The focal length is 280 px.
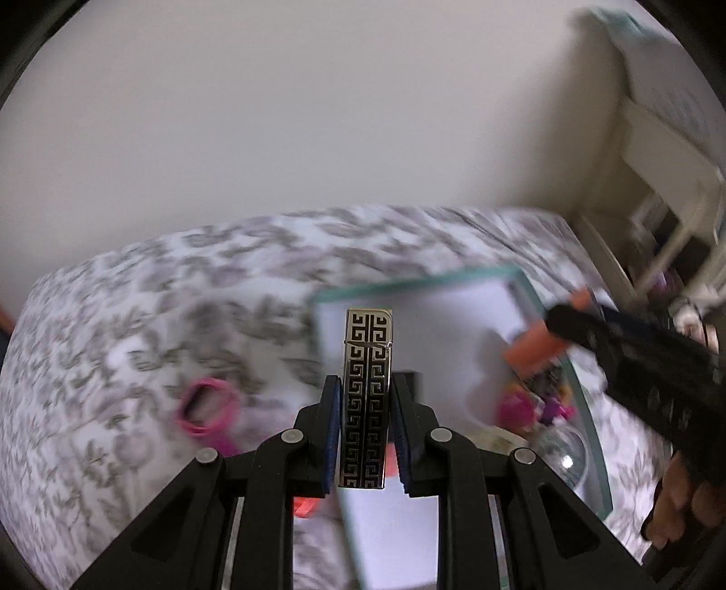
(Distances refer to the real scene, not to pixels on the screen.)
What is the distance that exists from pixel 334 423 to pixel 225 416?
16.7 centimetres

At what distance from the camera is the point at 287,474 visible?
0.065 m

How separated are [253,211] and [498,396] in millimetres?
393

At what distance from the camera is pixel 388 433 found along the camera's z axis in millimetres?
108

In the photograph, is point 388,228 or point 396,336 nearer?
point 396,336

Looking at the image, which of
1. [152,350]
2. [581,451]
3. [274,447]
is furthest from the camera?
[152,350]

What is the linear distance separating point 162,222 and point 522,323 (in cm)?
53.6

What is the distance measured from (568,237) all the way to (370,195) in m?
0.333

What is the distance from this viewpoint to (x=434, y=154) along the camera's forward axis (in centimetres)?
33.6

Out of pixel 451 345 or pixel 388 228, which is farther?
pixel 388 228

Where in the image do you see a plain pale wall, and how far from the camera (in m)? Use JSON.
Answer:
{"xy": [318, 114], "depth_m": 0.279}

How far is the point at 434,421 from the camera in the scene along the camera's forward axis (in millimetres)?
88

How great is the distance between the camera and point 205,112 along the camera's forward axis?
0.805 feet

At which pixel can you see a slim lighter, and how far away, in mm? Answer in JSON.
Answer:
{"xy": [366, 400], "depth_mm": 110}

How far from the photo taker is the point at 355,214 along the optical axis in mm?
362

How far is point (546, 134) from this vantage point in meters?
0.297

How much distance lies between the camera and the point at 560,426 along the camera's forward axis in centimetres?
17.5

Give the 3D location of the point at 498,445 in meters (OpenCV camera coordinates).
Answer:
(0.105, 0.103, 0.178)

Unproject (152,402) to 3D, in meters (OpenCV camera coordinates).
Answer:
(-0.217, 0.094, 0.218)

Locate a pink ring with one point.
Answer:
[209, 406]
